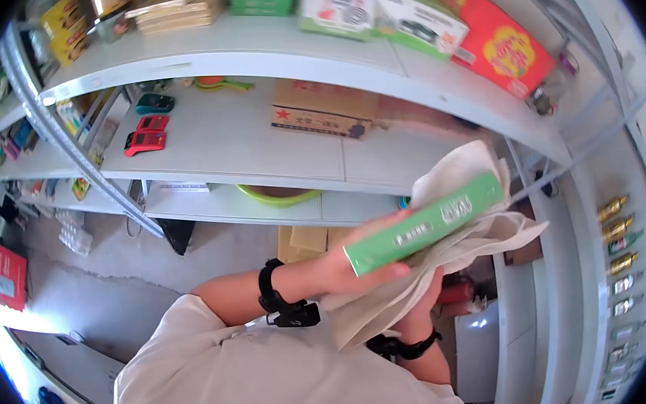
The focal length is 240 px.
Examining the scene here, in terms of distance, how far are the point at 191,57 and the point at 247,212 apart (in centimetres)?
83.1

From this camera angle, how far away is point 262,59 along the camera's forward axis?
1.073ft

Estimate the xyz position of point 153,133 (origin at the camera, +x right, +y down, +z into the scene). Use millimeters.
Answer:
(-581, -235, 629)

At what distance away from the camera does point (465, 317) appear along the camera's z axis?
4.499 feet

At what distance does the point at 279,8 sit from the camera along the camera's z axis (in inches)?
14.48

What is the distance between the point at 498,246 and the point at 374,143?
68.6 centimetres

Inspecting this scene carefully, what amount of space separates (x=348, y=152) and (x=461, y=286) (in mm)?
1258

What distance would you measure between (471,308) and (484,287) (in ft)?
1.34

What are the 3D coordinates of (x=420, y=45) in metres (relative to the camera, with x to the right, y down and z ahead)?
(0.225, -0.363, 0.421)

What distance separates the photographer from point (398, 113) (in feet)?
2.86

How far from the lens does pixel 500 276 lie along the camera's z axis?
1057 millimetres

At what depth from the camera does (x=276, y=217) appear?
1136 mm

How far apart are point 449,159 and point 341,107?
497 mm

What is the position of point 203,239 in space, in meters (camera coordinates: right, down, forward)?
(-0.753, 0.238, 1.337)

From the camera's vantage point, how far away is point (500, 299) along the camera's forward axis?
103.3 cm

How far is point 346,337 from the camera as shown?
25.1cm

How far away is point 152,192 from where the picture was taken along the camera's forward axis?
3.098 feet
